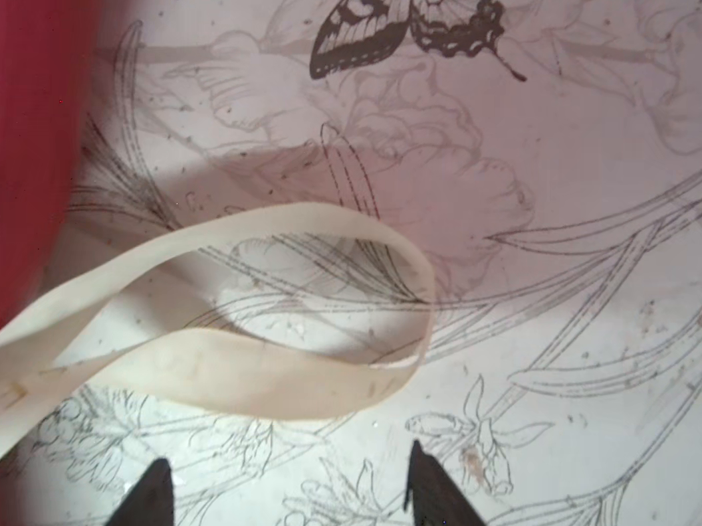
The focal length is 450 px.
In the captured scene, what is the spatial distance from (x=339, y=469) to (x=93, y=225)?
11.9cm

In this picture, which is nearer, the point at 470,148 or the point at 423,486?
the point at 423,486

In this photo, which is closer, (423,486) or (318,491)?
(423,486)

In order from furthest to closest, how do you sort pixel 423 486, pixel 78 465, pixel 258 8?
pixel 78 465, pixel 258 8, pixel 423 486

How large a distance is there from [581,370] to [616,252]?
38 mm

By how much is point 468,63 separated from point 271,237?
0.082 meters

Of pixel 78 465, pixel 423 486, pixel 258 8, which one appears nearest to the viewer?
pixel 423 486

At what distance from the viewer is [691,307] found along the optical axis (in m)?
0.159

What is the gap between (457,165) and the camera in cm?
14.9

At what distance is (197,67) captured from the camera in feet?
0.460

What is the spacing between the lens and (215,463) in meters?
0.163

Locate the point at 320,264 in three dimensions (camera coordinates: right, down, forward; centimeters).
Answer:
(-1.2, 0.0, 15.3)

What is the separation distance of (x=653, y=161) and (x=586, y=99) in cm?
2.7

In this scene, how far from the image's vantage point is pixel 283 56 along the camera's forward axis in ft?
0.462

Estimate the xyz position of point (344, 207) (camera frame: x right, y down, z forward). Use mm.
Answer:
(-3, -18, 150)

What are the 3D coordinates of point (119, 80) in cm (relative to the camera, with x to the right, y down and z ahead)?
(-7.9, -5.8, 14.0)

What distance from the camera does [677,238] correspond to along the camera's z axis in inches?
6.11

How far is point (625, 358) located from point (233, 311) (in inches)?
5.10

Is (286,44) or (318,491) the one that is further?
(318,491)

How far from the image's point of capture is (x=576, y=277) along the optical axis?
156 millimetres

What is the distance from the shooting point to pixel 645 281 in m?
0.157

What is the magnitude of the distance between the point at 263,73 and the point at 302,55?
14mm

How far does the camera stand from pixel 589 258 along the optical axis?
15.5 centimetres
